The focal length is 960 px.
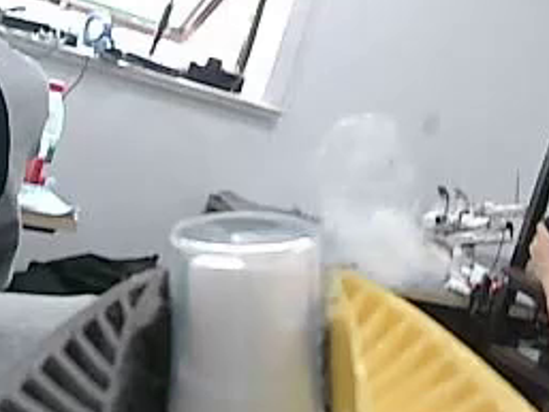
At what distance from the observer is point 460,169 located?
2823 mm

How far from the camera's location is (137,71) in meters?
2.33

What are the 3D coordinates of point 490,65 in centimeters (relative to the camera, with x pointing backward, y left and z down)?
(-281.5, -63.8, -41.5)

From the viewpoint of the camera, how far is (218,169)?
249.5cm

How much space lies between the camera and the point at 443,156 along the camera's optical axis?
2801mm

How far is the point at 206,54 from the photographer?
2.42m

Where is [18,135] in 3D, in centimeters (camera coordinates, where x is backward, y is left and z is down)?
(-84.1, 22.3, -6.1)

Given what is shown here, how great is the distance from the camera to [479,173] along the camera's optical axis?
2848 mm

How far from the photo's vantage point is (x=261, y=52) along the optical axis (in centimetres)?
246.9

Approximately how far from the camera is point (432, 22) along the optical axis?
269.6 centimetres

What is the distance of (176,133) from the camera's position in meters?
2.42

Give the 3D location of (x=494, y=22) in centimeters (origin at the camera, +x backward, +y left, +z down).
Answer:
(-278.5, -64.7, -53.7)
